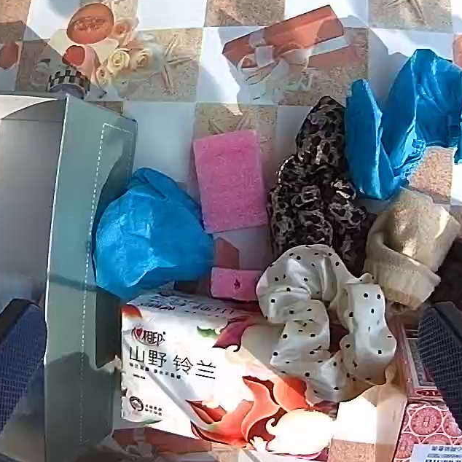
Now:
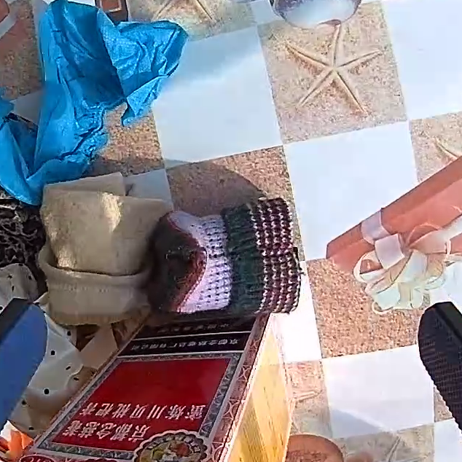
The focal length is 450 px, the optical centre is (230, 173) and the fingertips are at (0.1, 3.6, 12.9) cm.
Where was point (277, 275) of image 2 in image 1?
out of view
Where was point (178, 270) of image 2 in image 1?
out of view
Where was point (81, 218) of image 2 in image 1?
[428, 221]
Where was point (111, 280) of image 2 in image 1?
[430, 274]
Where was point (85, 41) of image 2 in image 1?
[441, 92]
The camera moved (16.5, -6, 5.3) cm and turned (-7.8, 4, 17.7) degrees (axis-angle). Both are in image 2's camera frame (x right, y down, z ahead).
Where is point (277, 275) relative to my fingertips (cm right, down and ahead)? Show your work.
In image 1: out of view, so can't triangulate
Estimated depth ≈ 20.3 cm
Right of the camera = (x - centre x) × depth / focal length = (277 - 230) × 20.3 / 450 = 2.1 cm
Down from the camera = (y - centre y) × depth / focal length = (275 - 173) × 20.3 / 450 = 4.6 cm
From the fingertips = (right, down, depth) - fingertips = (2.1, 4.6, 20.3) - (0.1, 3.6, 12.9) = (2.0, 1.0, 7.4) cm
If I closed now, would that point be between the fingertips? no
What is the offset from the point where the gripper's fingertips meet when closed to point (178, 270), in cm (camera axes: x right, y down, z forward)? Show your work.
In image 1: out of view, so can't triangulate
Estimated depth ≈ 18.7 cm
Right of the camera = (x - centre x) × depth / focal length = (178 - 230) × 18.7 / 450 = -2.2 cm
Down from the camera = (y - centre y) × depth / focal length = (270 - 173) × 18.7 / 450 = 4.0 cm
From the fingertips = (right, down, depth) - fingertips = (-2.2, 4.0, 18.7) - (0.1, 3.6, 12.9) = (-2.3, 0.4, 5.8) cm
If I closed now, would that point be between the fingertips? no
